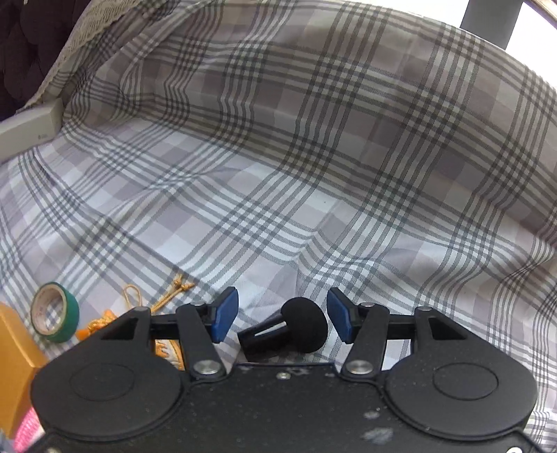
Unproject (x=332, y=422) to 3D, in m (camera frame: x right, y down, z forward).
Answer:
(0.009, 0.038, 0.040)

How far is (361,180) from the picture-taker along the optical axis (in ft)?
0.84

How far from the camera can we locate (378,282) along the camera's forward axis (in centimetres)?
20.4

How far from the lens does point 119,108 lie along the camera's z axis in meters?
0.31

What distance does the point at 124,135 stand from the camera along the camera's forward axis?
293 millimetres

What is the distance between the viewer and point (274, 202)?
0.825ft

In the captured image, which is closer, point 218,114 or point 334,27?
point 334,27

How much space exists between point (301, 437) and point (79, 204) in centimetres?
29.7

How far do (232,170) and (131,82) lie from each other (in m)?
0.22

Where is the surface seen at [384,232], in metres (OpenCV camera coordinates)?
(0.097, 0.004, 0.241)

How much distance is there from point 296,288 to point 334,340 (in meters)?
0.05

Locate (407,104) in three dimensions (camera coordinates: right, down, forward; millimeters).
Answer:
(112, -115, 201)

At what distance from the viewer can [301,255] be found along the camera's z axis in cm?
21.6

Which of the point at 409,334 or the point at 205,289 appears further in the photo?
the point at 205,289

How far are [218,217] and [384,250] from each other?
0.15 m

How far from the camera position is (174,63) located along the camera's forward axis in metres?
0.27

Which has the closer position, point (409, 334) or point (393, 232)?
point (409, 334)

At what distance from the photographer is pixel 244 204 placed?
245 mm

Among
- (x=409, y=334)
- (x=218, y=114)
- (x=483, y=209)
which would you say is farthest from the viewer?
(x=218, y=114)

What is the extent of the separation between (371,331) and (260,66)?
0.866ft

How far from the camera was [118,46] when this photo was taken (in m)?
0.25

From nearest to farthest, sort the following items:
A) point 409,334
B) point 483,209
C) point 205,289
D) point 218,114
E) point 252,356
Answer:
point 409,334 < point 252,356 < point 205,289 < point 483,209 < point 218,114

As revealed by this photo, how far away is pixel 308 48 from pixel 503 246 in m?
0.28
